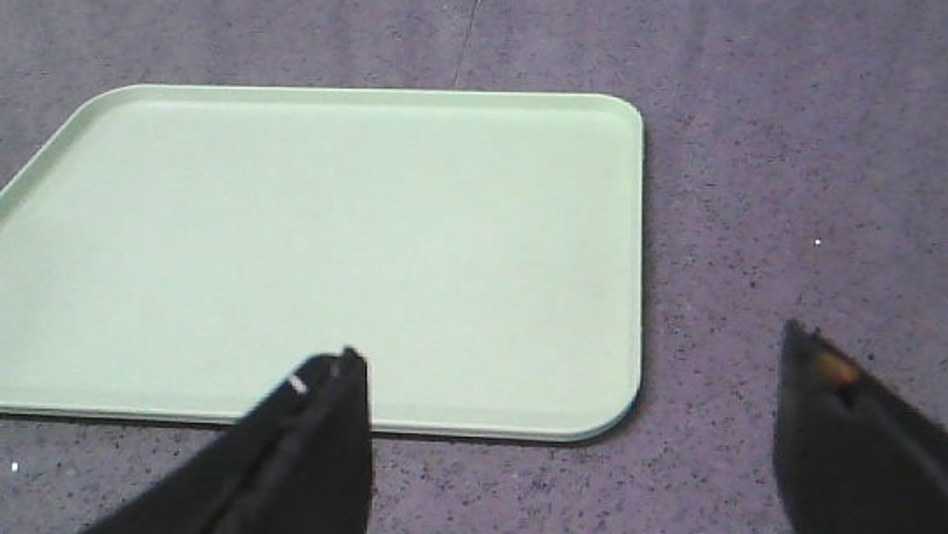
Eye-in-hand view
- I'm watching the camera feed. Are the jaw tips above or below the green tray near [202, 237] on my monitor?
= below
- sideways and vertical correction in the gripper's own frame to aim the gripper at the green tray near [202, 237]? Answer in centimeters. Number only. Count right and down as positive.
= (-20.0, 13.0)
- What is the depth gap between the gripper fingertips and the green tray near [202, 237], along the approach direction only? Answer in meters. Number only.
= 0.338
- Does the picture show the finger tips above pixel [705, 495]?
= yes
